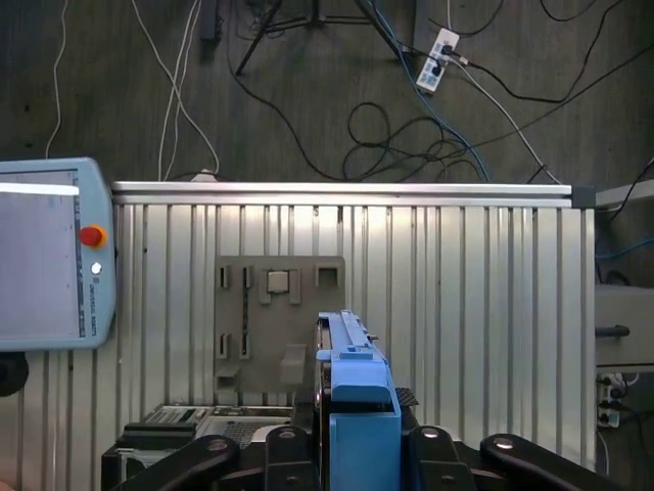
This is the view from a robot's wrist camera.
So how far away from us is the surface at 261,214 in this picture?
[A] 2.2 ft [B] 1.2 ft
-> A
In this image, which is closer: the surface at 529,149 or the surface at 246,422?
[A] the surface at 529,149 [B] the surface at 246,422
-> B
Which of the surface at 411,75 and the surface at 348,307 is the camera farther from?
[A] the surface at 348,307 [B] the surface at 411,75
-> B
What is the depth value of the surface at 363,119?
[A] 19.2 ft [B] 9.8 ft [C] 5.0 ft
-> C
Please tell me the depth of the surface at 167,58 as seen from the camera.
[A] 5.0 ft [B] 2.8 ft [C] 8.9 ft
-> A
From the surface at 261,214, how far is the surface at 529,149?
[A] 1.9 ft [B] 8.8 ft [C] 4.1 ft
-> C
